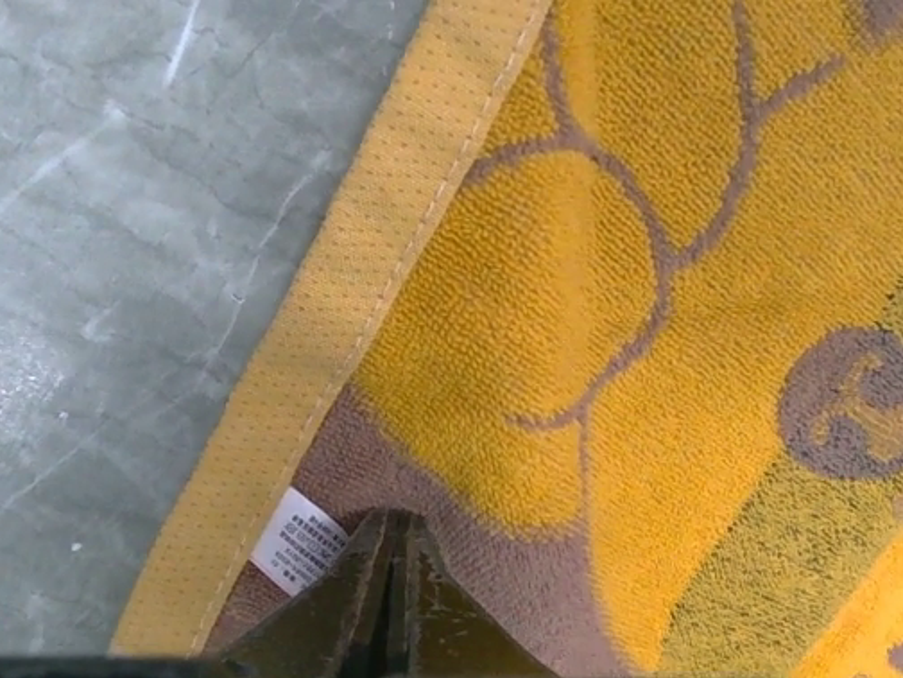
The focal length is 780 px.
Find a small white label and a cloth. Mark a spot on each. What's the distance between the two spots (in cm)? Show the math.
Small white label: pixel (303, 538), depth ≈ 14.6 cm
Cloth: pixel (764, 399), depth ≈ 16.4 cm
Offset across the image ≈ 9.9 cm
Depth offset = 16.4 - 14.6 = 1.8 cm
Total distance = √(offset across the image² + depth offset²) = √(9.9² + 1.8²) = 10.1 cm
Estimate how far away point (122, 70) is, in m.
0.113
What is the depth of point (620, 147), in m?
0.135
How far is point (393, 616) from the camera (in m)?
0.094
